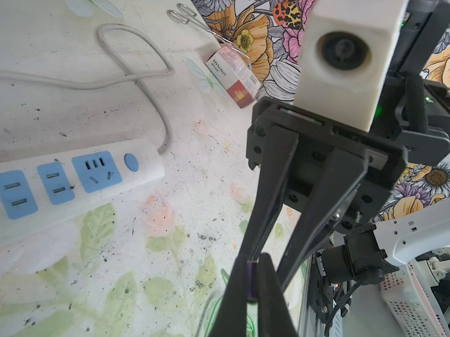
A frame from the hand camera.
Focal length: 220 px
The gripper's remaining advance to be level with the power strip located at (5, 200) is 6.1 cm.
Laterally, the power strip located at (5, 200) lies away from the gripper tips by 17.6 cm to the left.
